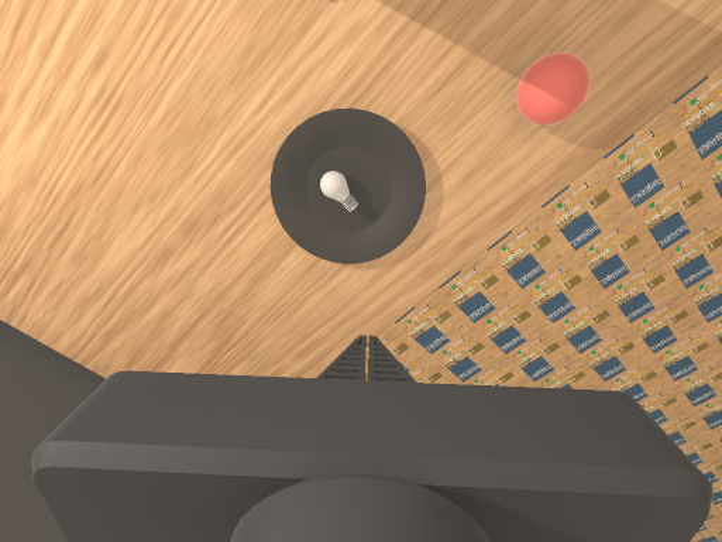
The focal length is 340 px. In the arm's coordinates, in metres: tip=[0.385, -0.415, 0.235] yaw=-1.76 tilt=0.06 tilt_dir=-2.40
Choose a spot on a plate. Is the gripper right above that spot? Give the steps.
Plate: at (370, 178)
Spot straight below the gripper: (360, 184)
Gap right in the picture ≈ 0.012 m
Gap up in the picture ≈ 0.007 m
Picture right, in the arm's axes = (cos(yaw), sin(yaw)) = (cos(-1.76), sin(-1.76)) = (-0.188, -0.982)
Picture up, in the arm's axes = (-sin(yaw), cos(yaw)) = (0.982, -0.188)
Move = gap right × picture right + gap up × picture up = 0.012 × (-0.188, -0.982) + 0.007 × (0.982, -0.188) = (0.005, -0.013) m
New position = tip + move = (0.385, -0.415) + (0.005, -0.013) = (0.390, -0.428) m
Length of the move = √(0.005² + (-0.013)²) = 0.014 m
Lined up (within 0.02 m)? 0.014 < 0.02, so yes
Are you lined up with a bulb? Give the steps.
Bulb: at (337, 189)
Spot straight below the gripper: (360, 184)
Gap right in the picture ≈ -0.026 m
Gap up in the picture ≈ 0.000 m
Picture right, in the arm's axes = (cos(yaw), sin(yaw)) = (cos(-1.76), sin(-1.76)) = (-0.188, -0.982)
Picture up, in the arm's axes = (-sin(yaw), cos(yaw)) = (0.982, -0.188)
Move = gap right × picture right + gap up × picture up = -0.026 × (-0.188, -0.982) + 0.000 × (0.982, -0.188) = (0.005, 0.026) m
New position = tip + move = (0.385, -0.415) + (0.005, 0.026) = (0.390, -0.389) m
Length of the move = √(0.005² + 0.026²) = 0.026 m
Lined up (within 0.02 m)? 0.026 ≥ 0.02, so no
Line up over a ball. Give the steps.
Ball: at (553, 88)
Spot straight below the gripper: (360, 184)
Gap right in the picture ≈ 0.182 m
Gap up in the picture ≈ 0.107 m
Picture right, in the arm's axes = (cos(yaw), sin(yaw)) = (cos(-1.76), sin(-1.76)) = (-0.188, -0.982)
Picture up, in the arm's axes = (-sin(yaw), cos(yaw)) = (0.982, -0.188)
Move = gap right × picture right + gap up × picture up = 0.182 × (-0.188, -0.982) + 0.107 × (0.982, -0.188) = (0.071, -0.199) m
New position = tip + move = (0.385, -0.415) + (0.071, -0.199) = (0.456, -0.614) m
Length of the move = √(0.071² + (-0.199)²) = 0.211 m
Lined up already (within 0.02 m)? 0.211 ≥ 0.02, so no
